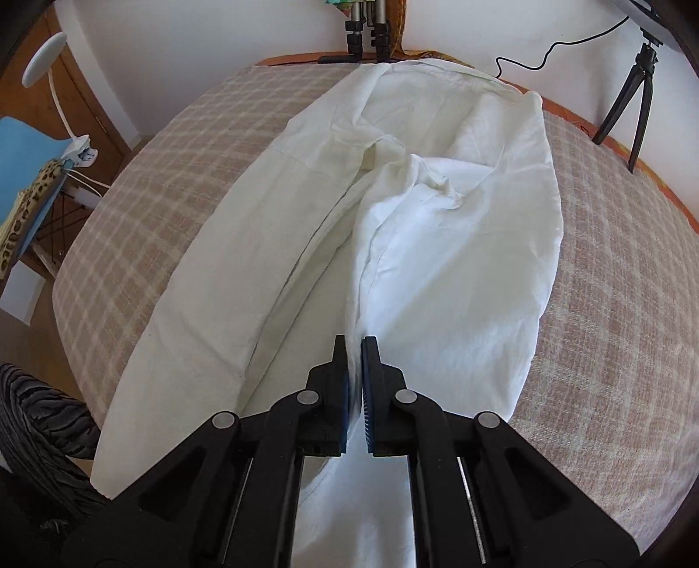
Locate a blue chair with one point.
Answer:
[26, 175]

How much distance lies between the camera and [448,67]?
28.1 cm

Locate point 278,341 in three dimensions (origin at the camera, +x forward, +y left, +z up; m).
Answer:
(0.155, 0.042, -0.039)

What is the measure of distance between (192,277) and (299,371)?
0.376 ft

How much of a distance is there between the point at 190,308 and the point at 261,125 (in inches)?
9.16

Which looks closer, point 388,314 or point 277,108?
point 388,314

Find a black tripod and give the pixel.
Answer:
[638,75]

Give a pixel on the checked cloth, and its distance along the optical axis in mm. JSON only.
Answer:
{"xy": [175, 166], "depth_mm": 275}

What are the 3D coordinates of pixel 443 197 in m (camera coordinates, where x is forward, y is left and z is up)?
(0.167, -0.063, 0.053)

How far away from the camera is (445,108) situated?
0.235m

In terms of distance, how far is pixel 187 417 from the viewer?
0.138 m

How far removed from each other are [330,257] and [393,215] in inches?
1.96

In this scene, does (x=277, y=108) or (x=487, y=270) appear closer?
(x=487, y=270)

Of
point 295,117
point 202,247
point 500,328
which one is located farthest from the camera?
point 295,117

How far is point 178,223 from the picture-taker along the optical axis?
0.720 ft

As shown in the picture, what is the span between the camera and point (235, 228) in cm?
19.9

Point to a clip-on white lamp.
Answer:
(44,66)

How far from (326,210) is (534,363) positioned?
0.574 ft

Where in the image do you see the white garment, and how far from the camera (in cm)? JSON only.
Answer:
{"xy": [437, 262], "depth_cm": 15.4}

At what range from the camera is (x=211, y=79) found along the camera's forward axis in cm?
58.2

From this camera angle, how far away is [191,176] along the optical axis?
0.829 ft

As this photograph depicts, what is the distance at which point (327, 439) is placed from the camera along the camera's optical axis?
0.065m
